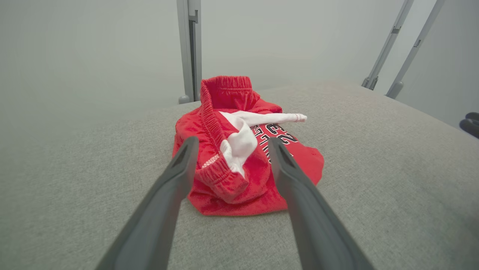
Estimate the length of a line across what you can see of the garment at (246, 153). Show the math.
Physical span ≈ 14.9 cm
Endpoints: (218, 76), (268, 212)
Span in pixels = √((268 - 218)² + (212 - 76)²) = 145 px
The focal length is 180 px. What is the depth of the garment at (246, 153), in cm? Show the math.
Depth = focal length · physical span / span in pixels = 180 · 14.9 / 145 = 18.5 cm
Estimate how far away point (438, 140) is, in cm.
31.8
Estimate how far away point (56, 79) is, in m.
0.445
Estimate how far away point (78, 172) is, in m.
0.201
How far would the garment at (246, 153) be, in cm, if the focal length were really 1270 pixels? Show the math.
Depth = focal length · physical span / span in pixels = 1270 · 14.9 / 145 = 130.5 cm
